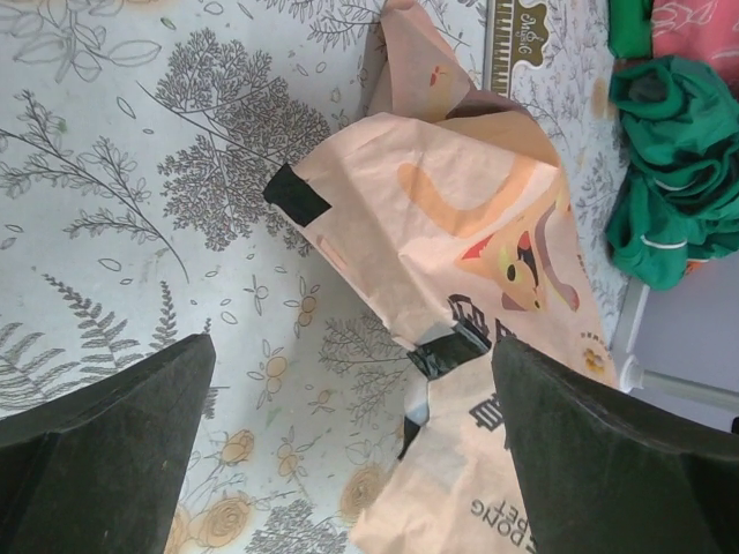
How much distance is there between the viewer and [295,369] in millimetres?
267

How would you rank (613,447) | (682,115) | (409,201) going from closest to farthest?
1. (613,447)
2. (409,201)
3. (682,115)

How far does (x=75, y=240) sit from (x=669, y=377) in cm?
67.3

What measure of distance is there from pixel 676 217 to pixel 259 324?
0.541 m

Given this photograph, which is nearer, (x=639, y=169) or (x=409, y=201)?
(x=409, y=201)

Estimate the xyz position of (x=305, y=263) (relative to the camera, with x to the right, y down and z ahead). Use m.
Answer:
(-0.034, -0.007, 0.260)

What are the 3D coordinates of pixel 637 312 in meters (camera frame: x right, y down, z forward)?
(0.360, 0.047, 0.668)

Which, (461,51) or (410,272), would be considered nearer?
(410,272)

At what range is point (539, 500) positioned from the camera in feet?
0.371

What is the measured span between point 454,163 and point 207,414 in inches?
6.26

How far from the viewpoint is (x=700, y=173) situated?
1.832 ft

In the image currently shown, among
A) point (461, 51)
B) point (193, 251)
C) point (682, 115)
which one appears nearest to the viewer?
point (193, 251)

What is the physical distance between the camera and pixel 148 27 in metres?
0.185

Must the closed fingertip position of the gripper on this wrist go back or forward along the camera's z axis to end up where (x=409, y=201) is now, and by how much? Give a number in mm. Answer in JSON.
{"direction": "forward", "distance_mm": 41}

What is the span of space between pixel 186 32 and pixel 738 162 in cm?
61.4

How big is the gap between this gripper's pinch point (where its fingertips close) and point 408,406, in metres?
0.083

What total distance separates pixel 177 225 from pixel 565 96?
378 millimetres

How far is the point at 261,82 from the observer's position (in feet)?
0.732

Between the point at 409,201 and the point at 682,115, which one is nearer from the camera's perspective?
the point at 409,201

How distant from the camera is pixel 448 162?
198mm

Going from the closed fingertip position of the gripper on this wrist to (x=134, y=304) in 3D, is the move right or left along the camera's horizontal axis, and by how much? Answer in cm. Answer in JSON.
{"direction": "left", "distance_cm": 9.0}

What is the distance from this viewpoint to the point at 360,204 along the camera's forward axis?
0.616 feet

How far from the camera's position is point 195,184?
208mm

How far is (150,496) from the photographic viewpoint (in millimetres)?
104

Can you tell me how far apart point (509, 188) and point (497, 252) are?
50mm

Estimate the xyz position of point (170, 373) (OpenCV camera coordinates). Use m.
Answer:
(-0.047, 0.023, 0.116)

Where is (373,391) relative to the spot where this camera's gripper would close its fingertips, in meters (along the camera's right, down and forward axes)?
(0.007, 0.053, 0.169)
